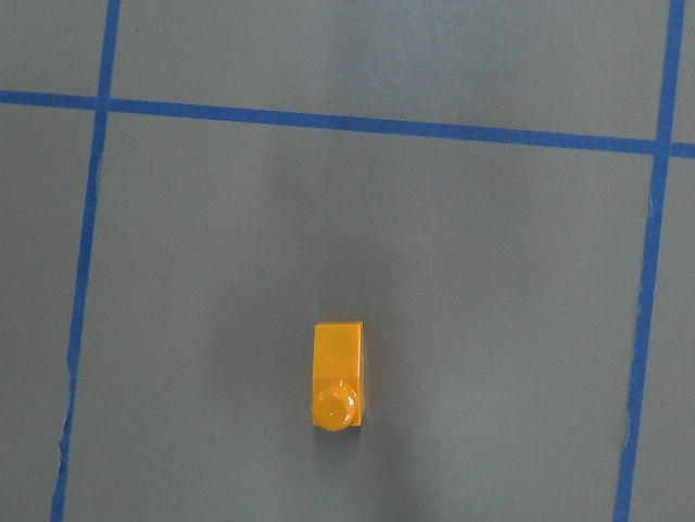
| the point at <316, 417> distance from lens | 31 cm |
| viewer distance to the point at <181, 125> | 37 cm |
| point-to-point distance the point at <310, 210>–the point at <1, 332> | 25 cm |
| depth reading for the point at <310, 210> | 36 cm |
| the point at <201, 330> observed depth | 37 cm |
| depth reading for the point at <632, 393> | 34 cm |
